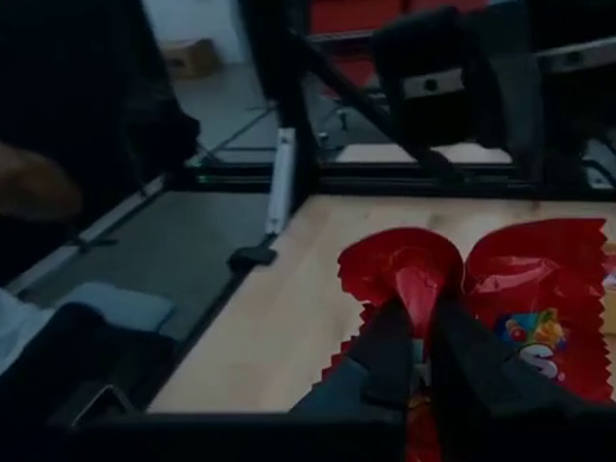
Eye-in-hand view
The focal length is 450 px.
Which is closer to where the photo was taken from, the spot at [323, 294] or the spot at [215, 131]?
Answer: That's the spot at [323, 294].
Need to know the nearer one: the spot at [451, 79] or the spot at [144, 332].
Answer: The spot at [451, 79] is nearer the lens.
Give an estimate of the distance between the spot at [566, 65] and the spot at [595, 107]. Give it in inches. A rough figure will do.
Answer: I'd say 1 inch.
